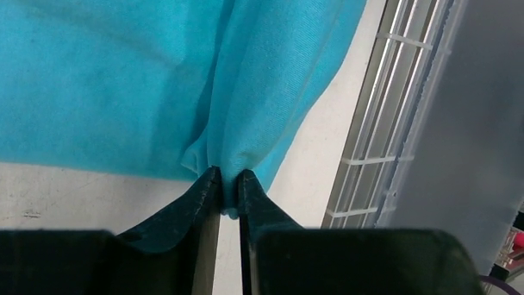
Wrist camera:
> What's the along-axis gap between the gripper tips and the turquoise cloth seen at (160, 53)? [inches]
approx. 1.7 in
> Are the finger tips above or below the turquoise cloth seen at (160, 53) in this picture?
below
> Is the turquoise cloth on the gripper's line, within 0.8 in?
no
